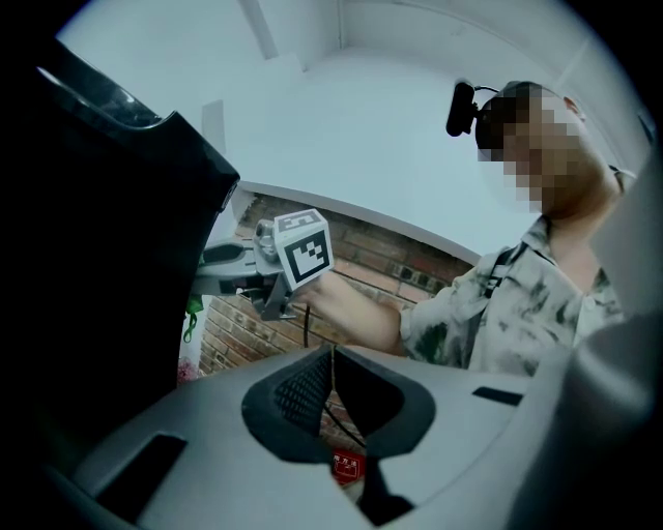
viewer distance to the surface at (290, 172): 46.5 cm.
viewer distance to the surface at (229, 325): 57.2 cm.
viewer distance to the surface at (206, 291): 14.5 cm.
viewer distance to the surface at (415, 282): 51.6 cm.
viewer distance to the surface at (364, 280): 54.0 cm.
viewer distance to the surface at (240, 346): 55.5 cm.
